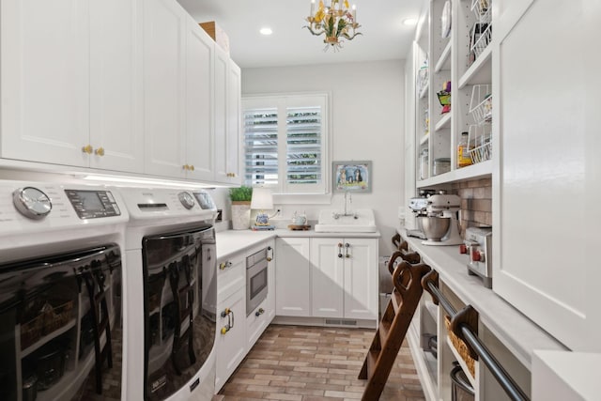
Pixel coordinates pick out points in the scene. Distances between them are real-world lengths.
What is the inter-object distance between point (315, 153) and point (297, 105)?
591 mm

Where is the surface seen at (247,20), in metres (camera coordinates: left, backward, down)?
(0.46, -3.23, -1.55)

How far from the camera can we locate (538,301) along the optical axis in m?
0.87

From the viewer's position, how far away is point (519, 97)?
984mm

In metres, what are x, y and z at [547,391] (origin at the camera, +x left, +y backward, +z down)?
(-0.36, -0.54, 0.27)

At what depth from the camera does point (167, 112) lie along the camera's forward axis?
219 centimetres

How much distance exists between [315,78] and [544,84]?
3648 millimetres

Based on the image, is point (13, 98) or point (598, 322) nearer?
point (598, 322)

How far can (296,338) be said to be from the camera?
3354mm

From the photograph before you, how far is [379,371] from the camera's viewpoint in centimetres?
213

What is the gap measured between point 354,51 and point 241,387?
3.27m

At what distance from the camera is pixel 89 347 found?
1.00 m

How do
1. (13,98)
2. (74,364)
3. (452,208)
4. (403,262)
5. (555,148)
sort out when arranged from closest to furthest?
(555,148) < (74,364) < (13,98) < (403,262) < (452,208)

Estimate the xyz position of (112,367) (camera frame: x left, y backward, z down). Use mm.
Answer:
(542, -1083, 481)

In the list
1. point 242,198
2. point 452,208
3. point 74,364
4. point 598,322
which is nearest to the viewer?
point 598,322

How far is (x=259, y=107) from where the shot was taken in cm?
436

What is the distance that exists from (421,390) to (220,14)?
321cm

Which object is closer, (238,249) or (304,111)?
(238,249)

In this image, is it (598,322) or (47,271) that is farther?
(47,271)

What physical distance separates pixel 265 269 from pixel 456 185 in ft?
5.62

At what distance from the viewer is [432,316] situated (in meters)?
2.46

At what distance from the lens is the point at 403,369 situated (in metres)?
2.71

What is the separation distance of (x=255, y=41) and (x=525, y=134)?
323 cm
